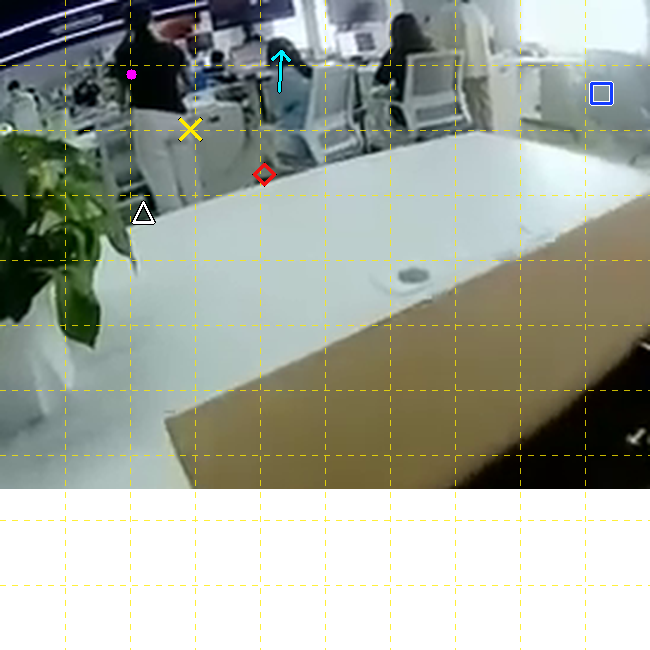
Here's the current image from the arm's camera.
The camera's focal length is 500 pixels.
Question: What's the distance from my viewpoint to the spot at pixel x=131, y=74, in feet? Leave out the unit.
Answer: 8.2

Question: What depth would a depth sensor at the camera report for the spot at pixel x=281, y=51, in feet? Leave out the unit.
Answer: 9.2

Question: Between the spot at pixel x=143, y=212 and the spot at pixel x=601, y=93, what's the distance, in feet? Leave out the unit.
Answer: 12.5

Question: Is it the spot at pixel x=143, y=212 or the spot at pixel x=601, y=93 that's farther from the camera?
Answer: spot at pixel x=601, y=93

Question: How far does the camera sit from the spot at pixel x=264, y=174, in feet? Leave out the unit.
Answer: 10.1

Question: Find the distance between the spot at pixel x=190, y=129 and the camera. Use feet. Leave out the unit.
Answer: 9.5

